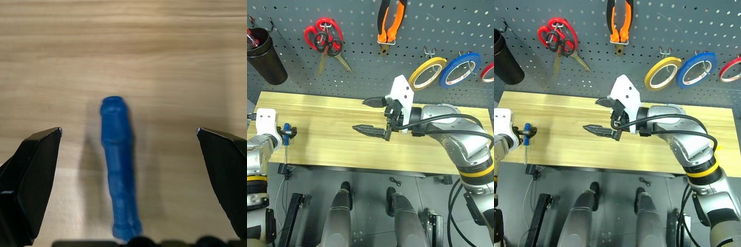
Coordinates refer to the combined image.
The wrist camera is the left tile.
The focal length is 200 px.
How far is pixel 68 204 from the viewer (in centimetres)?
13.2

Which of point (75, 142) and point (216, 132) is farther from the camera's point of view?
point (75, 142)

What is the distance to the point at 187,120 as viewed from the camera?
140 millimetres

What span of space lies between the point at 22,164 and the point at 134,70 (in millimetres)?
110

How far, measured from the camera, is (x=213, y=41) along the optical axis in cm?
15.4

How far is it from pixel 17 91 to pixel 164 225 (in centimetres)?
14.2

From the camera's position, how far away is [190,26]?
0.159 meters

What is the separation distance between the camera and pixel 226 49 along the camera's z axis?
0.498ft

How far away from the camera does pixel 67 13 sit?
17.2 centimetres

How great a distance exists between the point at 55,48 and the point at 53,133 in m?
0.098

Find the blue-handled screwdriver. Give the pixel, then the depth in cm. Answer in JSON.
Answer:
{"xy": [118, 175], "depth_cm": 12.8}

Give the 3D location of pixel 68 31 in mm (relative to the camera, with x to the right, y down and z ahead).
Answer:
(-46, -77, 167)

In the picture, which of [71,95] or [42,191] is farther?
[71,95]

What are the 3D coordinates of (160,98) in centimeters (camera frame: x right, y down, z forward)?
(2.6, -1.7, 14.5)

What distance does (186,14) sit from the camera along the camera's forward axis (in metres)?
0.162

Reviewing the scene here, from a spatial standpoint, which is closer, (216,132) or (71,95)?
(216,132)

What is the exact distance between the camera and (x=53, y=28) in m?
0.169

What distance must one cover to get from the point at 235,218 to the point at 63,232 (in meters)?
0.101
